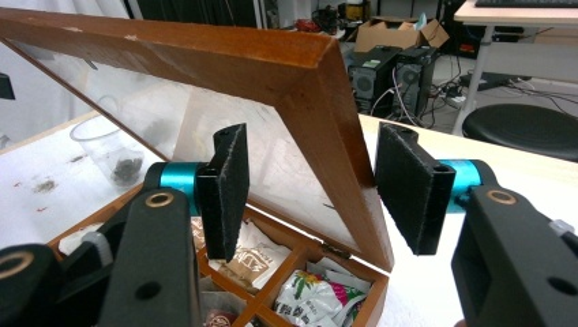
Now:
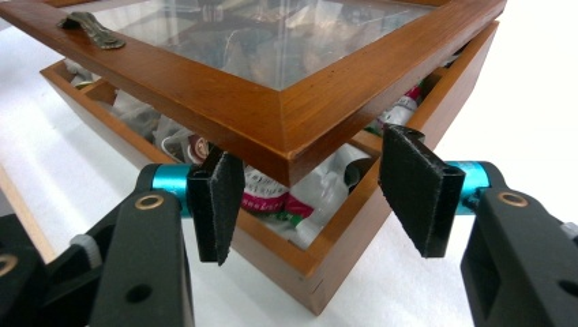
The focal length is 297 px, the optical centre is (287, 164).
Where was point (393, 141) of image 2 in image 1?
on the gripper
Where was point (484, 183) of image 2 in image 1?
on the gripper
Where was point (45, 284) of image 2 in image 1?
on the gripper
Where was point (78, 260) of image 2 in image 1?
on the gripper
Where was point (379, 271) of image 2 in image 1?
out of view
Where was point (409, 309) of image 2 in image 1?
out of view
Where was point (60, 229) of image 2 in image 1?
out of view
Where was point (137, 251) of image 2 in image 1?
on the gripper
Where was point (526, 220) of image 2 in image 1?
on the gripper
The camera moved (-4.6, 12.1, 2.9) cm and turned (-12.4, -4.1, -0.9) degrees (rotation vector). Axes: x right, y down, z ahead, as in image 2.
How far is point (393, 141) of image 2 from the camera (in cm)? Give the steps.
Match in image 1: it moves with the camera, so can't triangulate
Depth by eye ≈ 9.4 cm
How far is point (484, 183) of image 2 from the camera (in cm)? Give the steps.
Match in image 1: it moves with the camera, so can't triangulate
Depth by eye ≈ 7.9 cm
